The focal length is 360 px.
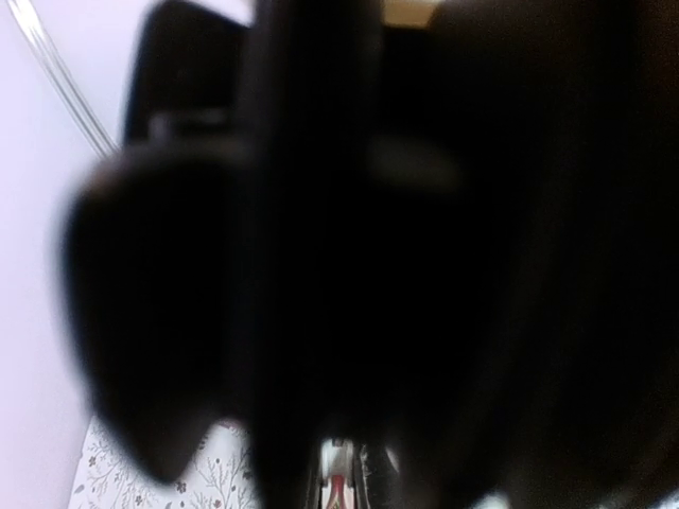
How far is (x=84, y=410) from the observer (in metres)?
0.482

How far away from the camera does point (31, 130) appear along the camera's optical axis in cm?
44.9

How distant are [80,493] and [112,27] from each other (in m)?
0.769

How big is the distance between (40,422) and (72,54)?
0.638 meters

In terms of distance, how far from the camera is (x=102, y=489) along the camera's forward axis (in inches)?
15.19

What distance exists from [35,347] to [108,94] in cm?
46.8

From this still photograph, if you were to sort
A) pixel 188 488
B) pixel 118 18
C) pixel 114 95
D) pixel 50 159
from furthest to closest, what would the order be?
pixel 114 95, pixel 50 159, pixel 118 18, pixel 188 488

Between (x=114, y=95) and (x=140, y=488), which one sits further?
(x=114, y=95)

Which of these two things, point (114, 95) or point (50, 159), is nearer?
point (50, 159)

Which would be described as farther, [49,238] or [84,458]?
[49,238]

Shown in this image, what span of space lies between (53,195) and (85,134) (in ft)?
0.511

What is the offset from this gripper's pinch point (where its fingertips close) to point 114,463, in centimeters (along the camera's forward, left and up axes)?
(31.9, 33.9, -27.5)

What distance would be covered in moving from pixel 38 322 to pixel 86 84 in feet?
1.454

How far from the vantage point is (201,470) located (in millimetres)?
390

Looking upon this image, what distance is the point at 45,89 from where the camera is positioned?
47.2cm

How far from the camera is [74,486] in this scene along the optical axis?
393 millimetres

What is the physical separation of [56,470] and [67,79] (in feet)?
2.275

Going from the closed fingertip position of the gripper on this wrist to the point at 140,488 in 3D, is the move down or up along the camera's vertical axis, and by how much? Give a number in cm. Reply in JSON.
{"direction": "down", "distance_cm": 28.5}

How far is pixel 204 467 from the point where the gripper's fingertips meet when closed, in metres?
0.415

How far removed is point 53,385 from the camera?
0.437 meters

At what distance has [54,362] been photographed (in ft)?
1.477

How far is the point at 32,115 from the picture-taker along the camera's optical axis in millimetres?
449

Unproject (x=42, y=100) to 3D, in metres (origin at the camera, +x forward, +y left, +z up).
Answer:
(0.469, 0.534, 0.273)

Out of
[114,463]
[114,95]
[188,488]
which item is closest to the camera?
[188,488]

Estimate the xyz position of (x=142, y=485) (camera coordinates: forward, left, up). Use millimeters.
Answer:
(385, 273, -332)

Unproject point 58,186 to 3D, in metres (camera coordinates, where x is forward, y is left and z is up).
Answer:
(0.511, 0.498, 0.115)
